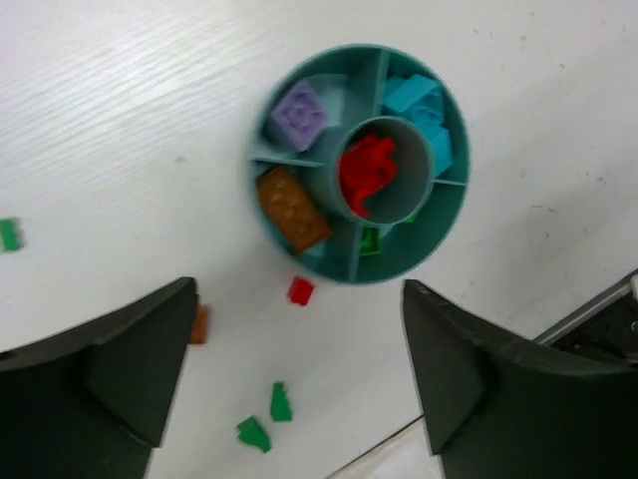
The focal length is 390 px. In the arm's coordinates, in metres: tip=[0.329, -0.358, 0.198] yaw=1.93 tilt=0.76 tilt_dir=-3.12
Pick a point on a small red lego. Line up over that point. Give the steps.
Small red lego: pixel (300, 291)
Going straight down, the gripper lands at: (240, 225)
Error right in the picture ≈ 0.047 m
Error up in the picture ≈ -0.057 m
Picture right, in the arm's axes = (cos(yaw), sin(yaw)) = (cos(1.93), sin(1.93)) = (-0.352, 0.936)
Picture up, in the arm's axes = (-sin(yaw), cos(yaw)) = (-0.936, -0.352)
Move = error right × picture right + error up × picture up = 0.047 × (-0.352, 0.936) + (-0.057) × (-0.936, -0.352) = (0.037, 0.064) m
Goal = tip + move = (0.329, -0.358) + (0.037, 0.064) = (0.366, -0.294) m
Distance to move = √(0.037² + 0.064²) = 0.074 m
Lined up before the move (within 0.02 m)? 0.074 ≥ 0.02, so no
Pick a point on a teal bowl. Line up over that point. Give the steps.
Teal bowl: pixel (373, 248)
Going straight down, the gripper lands at: (240, 225)
Error right in the picture ≈ 0.097 m
Error up in the picture ≈ -0.016 m
Picture right, in the arm's axes = (cos(yaw), sin(yaw)) = (cos(1.93), sin(1.93)) = (-0.352, 0.936)
Picture up, in the arm's axes = (-sin(yaw), cos(yaw)) = (-0.936, -0.352)
Move = error right × picture right + error up × picture up = 0.097 × (-0.352, 0.936) + (-0.016) × (-0.936, -0.352) = (-0.019, 0.096) m
Goal = tip + move = (0.329, -0.358) + (-0.019, 0.096) = (0.310, -0.262) m
Distance to move = √((-0.019)² + 0.096²) = 0.098 m
Lined up before the move (within 0.02 m)? 0.098 ≥ 0.02, so no
